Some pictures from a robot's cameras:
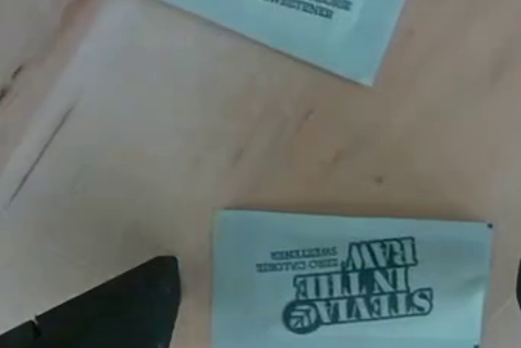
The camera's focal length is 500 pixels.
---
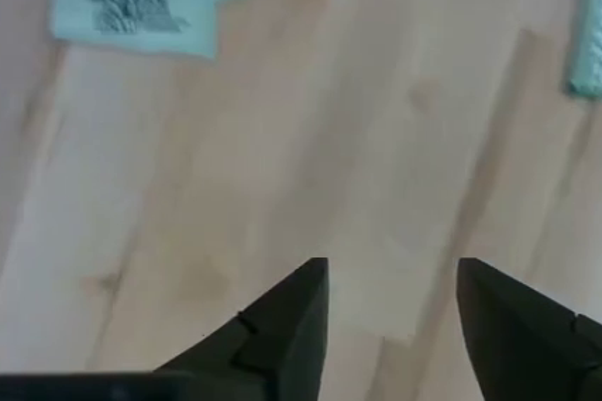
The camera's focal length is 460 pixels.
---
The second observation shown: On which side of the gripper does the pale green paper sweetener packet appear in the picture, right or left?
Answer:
Left
